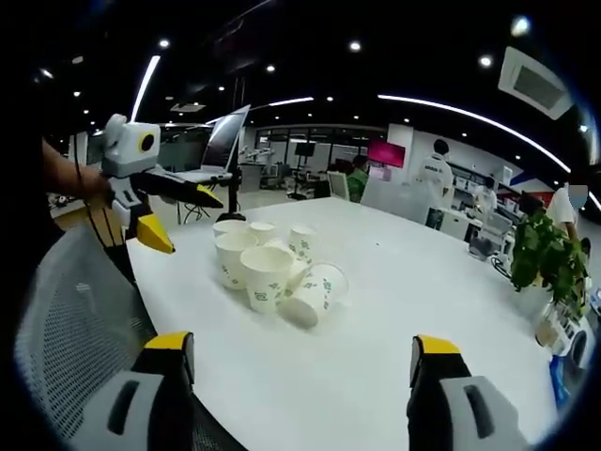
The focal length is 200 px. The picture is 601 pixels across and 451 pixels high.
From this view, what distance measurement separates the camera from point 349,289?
0.37 m

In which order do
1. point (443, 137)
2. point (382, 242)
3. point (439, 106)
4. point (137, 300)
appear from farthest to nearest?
1. point (443, 137)
2. point (439, 106)
3. point (382, 242)
4. point (137, 300)

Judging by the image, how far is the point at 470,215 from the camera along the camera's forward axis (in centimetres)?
223.1

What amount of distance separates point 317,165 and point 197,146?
350.2 cm

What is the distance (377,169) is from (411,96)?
1.66 m

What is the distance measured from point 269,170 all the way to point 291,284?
5.06 meters

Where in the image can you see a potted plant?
(549,253)

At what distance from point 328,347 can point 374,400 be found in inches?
3.88

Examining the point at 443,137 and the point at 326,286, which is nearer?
the point at 326,286

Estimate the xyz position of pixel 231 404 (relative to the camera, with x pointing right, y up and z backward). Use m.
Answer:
(-0.071, -0.166, -0.141)

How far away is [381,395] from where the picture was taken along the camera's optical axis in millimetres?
164

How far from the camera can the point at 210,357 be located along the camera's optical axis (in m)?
0.19

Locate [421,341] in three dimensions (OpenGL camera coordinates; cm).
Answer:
(6.7, -5.7, -8.7)

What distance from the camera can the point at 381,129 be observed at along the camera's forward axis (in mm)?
4347

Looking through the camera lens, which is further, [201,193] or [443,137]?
[443,137]

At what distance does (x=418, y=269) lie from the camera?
480 mm

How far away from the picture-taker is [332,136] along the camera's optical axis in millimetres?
4842

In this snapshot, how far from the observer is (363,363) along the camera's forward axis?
0.21 meters
